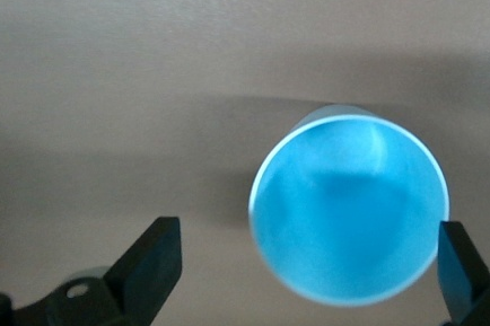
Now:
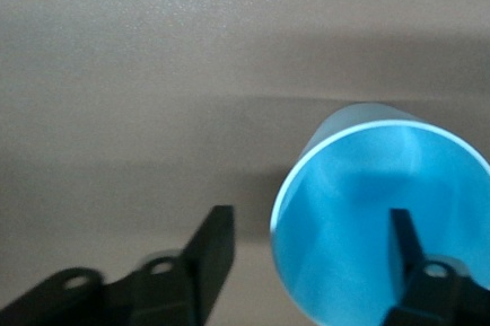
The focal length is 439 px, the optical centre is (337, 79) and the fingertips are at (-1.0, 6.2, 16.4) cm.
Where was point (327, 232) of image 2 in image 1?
[301, 214]
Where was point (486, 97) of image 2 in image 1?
[445, 103]
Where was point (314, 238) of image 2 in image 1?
[287, 216]
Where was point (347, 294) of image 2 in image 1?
[313, 262]
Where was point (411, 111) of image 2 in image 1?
[379, 113]
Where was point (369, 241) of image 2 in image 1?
[337, 224]
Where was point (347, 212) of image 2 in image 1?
[319, 200]
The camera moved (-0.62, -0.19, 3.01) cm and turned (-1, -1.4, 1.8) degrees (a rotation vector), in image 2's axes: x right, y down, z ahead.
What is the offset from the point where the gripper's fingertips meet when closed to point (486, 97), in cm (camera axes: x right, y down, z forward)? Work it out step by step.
Match in image 1: (445, 103)
Lens distortion: small
Without the rotation = (445, 103) rotated by (1, 1.4, -1.8) degrees = (457, 92)
Shift in x = 457 - 486 = -29 px
Pixels from centre = 457 - 337 = 120 px
Depth = (focal length · move right - pixels from centre · move ahead) / shift = (439 · (-0.62) - 120 · 3.01) / (-29) = (-272.18 - 361.2) / (-29) = -633.38 / (-29) = 21.8 cm
Right of the camera = (x - centre x) · depth / focal length = (486 - 337) · 21.8 / 439 = 7.4 cm
Down from the camera = (y - centre y) · depth / focal length = (97 - 79) · 21.8 / 439 = 0.9 cm
From the fingertips = (right, down, depth) - fingertips = (7.4, 0.9, 21.8) - (-1.0, 6.2, 16.4) = (8.4, -5.3, 5.4) cm
Between the fingers? no
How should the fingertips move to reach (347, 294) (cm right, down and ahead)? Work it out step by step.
Match in image 1: (313, 262)
Lens distortion: small
Without the rotation = (313, 262) rotated by (1, 1.4, -1.8) degrees = (329, 253)
Shift in y = 253 - 294 = -41 px
Pixels from centre = 253 - 79 = 174 px
Depth = (focal length · move down - pixels from centre · move ahead) / shift = (439 · (-0.19) - 174 · 3.01) / (-41) = (-83.41 - 523.74) / (-41) = -607.15 / (-41) = 14.8 cm
Right of the camera = (x - centre x) · depth / focal length = (347 - 337) · 14.8 / 439 = 0.3 cm
Down from the camera = (y - centre y) · depth / focal length = (294 - 79) · 14.8 / 439 = 7.2 cm
From the fingertips = (right, down, depth) - fingertips = (0.3, 7.2, 14.8) - (-1.0, 6.2, 16.4) = (1.3, 1.0, -1.6) cm
Between the fingers? yes
